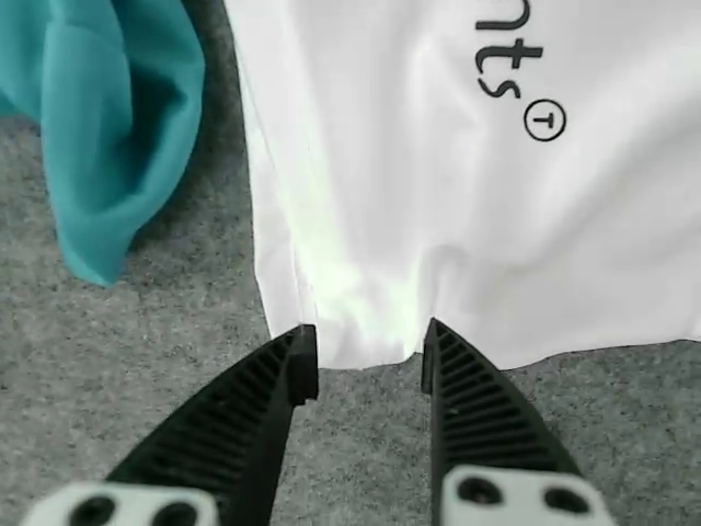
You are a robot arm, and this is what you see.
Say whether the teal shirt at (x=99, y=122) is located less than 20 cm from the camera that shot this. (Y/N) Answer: Y
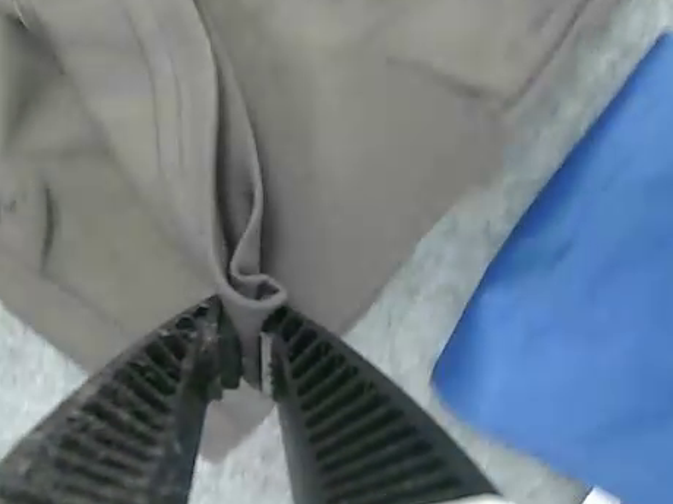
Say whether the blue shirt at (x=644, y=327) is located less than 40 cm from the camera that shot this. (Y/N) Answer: Y
